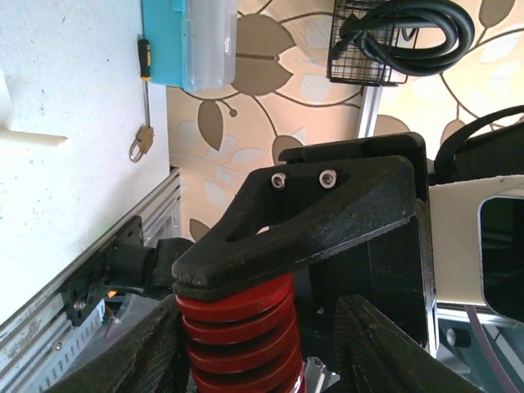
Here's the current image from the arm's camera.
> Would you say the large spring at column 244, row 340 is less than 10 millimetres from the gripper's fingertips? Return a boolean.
false
